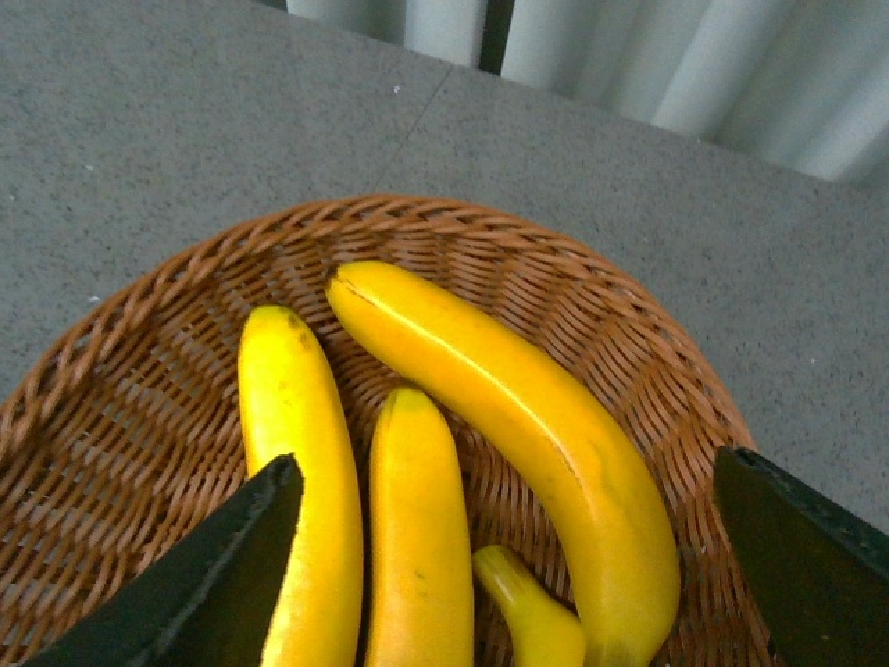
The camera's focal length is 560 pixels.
Query: I need to point straight at the banana @ (591, 480). How much left/right, how much up/down?
a. left by 1.7 in, then up by 2.8 in
b. left by 1.7 in, then down by 2.8 in
c. right by 1.7 in, then up by 2.8 in
d. right by 1.7 in, then down by 2.8 in
Result: d.
Query: Relative to where the hand is now, is the brown woven wicker basket @ (121, 437) left or right?
a. left
b. right
Result: a.
Query: Moving forward 5.9 in along where it's aimed, does the hand stay short of the brown woven wicker basket @ (121, 437)?
a. No
b. Yes
Result: a.
